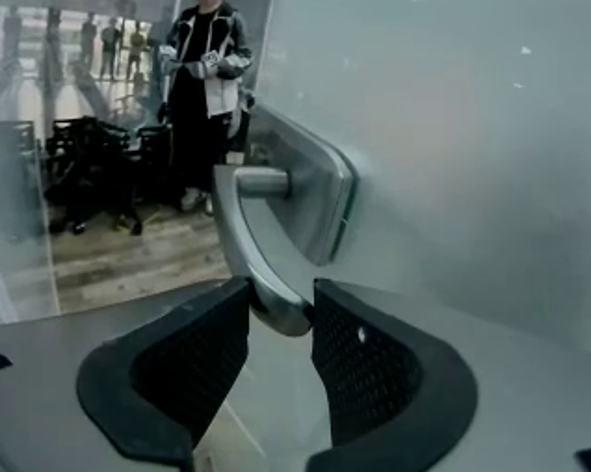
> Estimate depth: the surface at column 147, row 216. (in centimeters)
160.8 cm.
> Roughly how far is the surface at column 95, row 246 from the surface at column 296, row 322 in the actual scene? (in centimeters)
158.9 cm.
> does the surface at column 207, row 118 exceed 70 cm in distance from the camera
Yes.
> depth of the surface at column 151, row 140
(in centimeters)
174.8 cm.
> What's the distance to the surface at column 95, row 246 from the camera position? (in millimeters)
1313 mm.
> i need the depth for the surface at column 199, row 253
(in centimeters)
151.1 cm.
